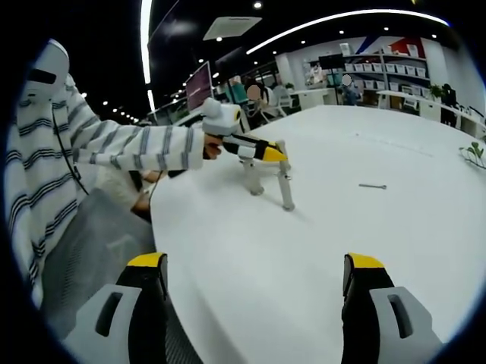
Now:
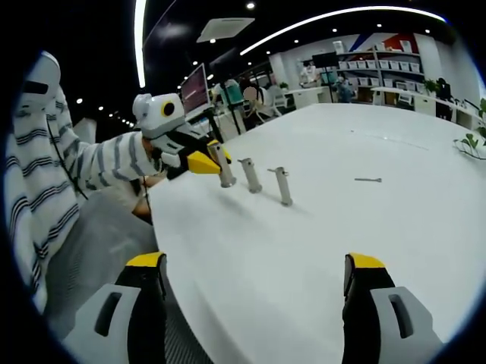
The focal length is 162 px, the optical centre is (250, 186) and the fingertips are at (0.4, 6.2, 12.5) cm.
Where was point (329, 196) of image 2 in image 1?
[332, 201]
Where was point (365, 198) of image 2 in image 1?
[368, 205]
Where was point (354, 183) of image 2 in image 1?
[357, 189]
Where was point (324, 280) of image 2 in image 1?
[325, 281]
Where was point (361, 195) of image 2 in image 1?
[364, 201]
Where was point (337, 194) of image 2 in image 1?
[340, 200]
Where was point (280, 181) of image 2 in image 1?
[282, 185]
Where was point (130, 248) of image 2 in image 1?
[127, 245]
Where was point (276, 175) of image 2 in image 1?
[278, 179]
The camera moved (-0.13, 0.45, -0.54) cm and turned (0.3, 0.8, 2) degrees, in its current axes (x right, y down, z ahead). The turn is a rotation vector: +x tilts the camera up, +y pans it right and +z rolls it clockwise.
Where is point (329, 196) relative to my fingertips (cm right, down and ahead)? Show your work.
Same point in image 1: (332, 201)
Lens distortion: small
Without the rotation = (332, 201) rotated by (-0.3, -0.8, -2) degrees = (330, 199)
Shift in y = 199 - 196 = 3 px, too small to triangulate
Depth by eye ≈ 23.6 cm
Right of the camera ≈ 12.5 cm
Down from the camera ≈ 1.6 cm
From the fingertips = (right, down, depth) - fingertips = (12.5, 1.6, 23.6) - (0.4, 6.2, 12.5) = (12.1, -4.6, 11.1) cm
Would the fingertips close on that exact spot? no
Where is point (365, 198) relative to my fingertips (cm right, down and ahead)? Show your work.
Same point in image 1: (368, 205)
Lens distortion: too large to triangulate
Depth by eye ≈ 20.2 cm
Right of the camera ≈ 17.6 cm
Down from the camera ≈ 1.9 cm
From the fingertips = (right, down, depth) - fingertips = (17.6, 1.9, 20.2) - (0.4, 6.2, 12.5) = (17.2, -4.3, 7.7) cm
Would the fingertips close on that exact spot? no
